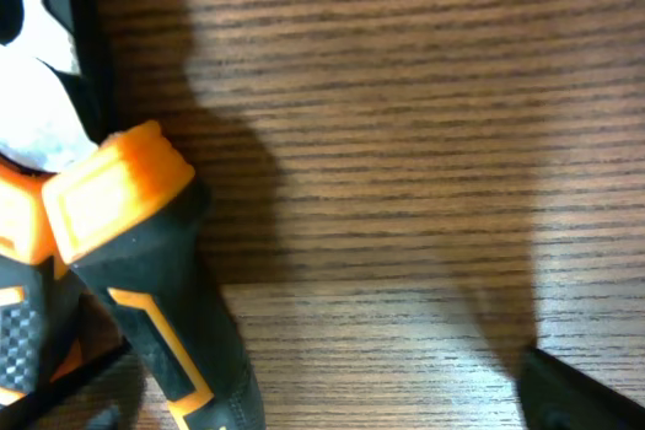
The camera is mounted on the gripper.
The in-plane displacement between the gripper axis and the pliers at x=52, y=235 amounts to 4 cm to the left and 4 cm up.
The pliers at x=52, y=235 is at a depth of 6 cm.
